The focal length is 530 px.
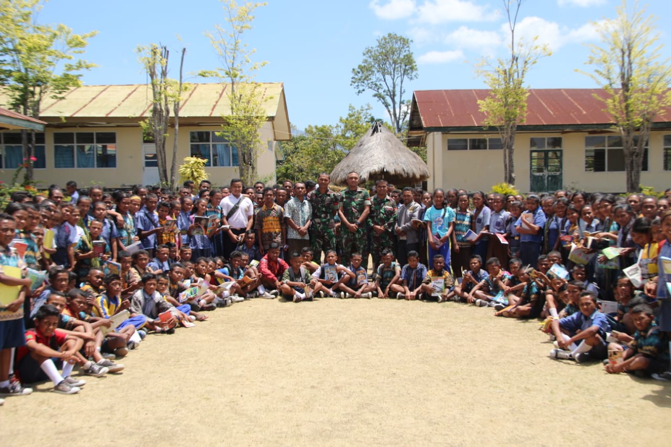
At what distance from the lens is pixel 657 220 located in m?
5.02

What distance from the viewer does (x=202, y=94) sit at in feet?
66.5

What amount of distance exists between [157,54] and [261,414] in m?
15.7

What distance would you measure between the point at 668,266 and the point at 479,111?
55.0 feet

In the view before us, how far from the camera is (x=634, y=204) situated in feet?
21.3

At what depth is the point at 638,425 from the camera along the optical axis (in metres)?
3.71

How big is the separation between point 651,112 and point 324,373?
53.0ft

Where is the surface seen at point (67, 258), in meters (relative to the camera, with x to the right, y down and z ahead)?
(-3.15, 0.41, 6.26)

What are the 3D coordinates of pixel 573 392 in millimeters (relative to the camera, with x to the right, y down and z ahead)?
(1953, 1383, 4359)

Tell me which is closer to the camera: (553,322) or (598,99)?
(553,322)

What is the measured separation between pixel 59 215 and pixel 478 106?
699 inches

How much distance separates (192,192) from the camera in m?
9.88

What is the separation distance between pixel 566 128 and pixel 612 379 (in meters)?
16.3

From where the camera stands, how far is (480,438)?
3523 mm

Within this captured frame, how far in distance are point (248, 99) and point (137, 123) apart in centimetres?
417

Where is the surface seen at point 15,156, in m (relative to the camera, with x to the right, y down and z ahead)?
(-11.46, -2.39, 19.08)

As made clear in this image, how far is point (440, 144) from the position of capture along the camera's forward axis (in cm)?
2022

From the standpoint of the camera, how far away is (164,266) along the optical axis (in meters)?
7.34

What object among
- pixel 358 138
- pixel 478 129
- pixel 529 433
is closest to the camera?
pixel 529 433

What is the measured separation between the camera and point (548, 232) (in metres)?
7.72

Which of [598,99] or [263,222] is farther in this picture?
[598,99]

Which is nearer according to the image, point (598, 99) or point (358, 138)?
point (598, 99)

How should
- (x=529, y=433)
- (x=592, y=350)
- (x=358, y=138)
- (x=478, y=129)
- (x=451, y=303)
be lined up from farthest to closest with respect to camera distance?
(x=358, y=138), (x=478, y=129), (x=451, y=303), (x=592, y=350), (x=529, y=433)
